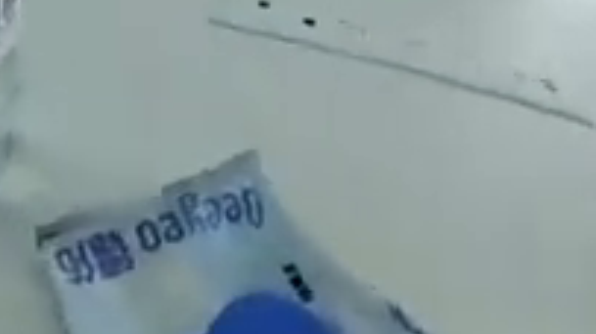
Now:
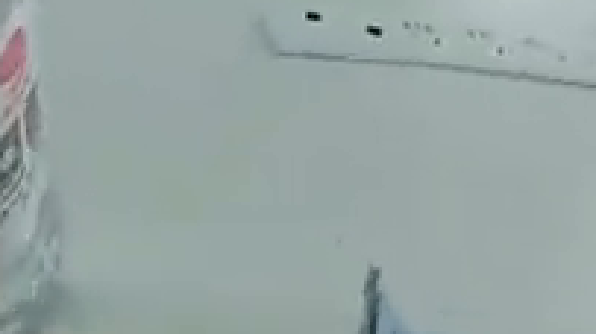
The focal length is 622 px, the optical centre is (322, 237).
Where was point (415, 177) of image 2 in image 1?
[301, 125]
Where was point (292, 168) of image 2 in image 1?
[206, 101]
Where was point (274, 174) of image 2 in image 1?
[191, 102]
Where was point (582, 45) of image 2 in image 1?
[512, 67]
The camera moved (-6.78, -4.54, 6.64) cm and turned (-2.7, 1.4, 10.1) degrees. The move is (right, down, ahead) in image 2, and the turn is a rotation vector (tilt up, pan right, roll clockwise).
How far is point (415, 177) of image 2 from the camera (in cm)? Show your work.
Same point in image 1: (301, 125)
Lens distortion: small
Without the rotation = (301, 125) rotated by (2.7, -1.4, -10.1) degrees = (263, 101)
Parallax in x = 263 − 415 = -152 px
Pixels from centre = 263 − 322 = -59 px
Depth = (focal length × move right − pixels from centre × move ahead) ÷ parallax = (622 × (-6.78) − (-59) × 6.64) ÷ (-152) = (-4217.16 − (-391.76)) ÷ (-152) = -3825.4 ÷ (-152) = 25.2 cm
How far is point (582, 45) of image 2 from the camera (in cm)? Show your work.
Same point in image 1: (512, 67)
Lens distortion: too large to triangulate
Depth by eye ≈ 37.8 cm
